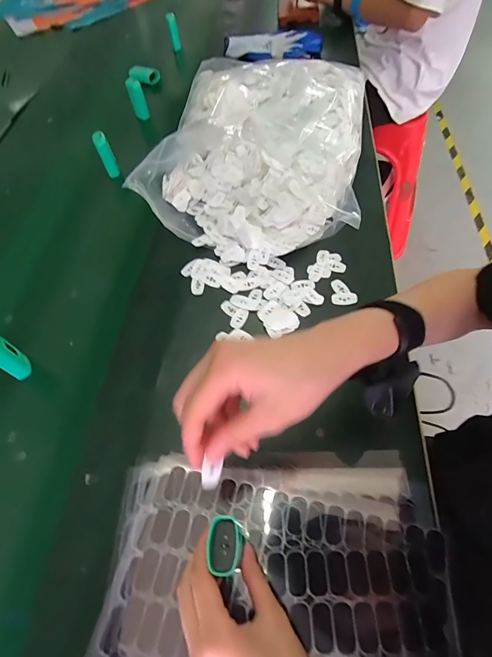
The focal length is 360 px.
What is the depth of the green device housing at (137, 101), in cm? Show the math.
Opposite edges: (130, 77), (145, 121)
Physical size: about 9.2 cm
Size in pixels = sqrt((145 - 130)^2 + (121 - 77)^2) = 46 px
Depth = focal length * physical size / size in pixels = 360 * 9.2 / 46 = 72.0 cm
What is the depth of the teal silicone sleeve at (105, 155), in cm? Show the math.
Opposite edges: (95, 131), (118, 178)
Physical size: about 9.0 cm
Size in pixels = sqrt((118 - 95)^2 + (178 - 131)^2) = 52 px
Depth = focal length * physical size / size in pixels = 360 * 9.0 / 52 = 62.3 cm
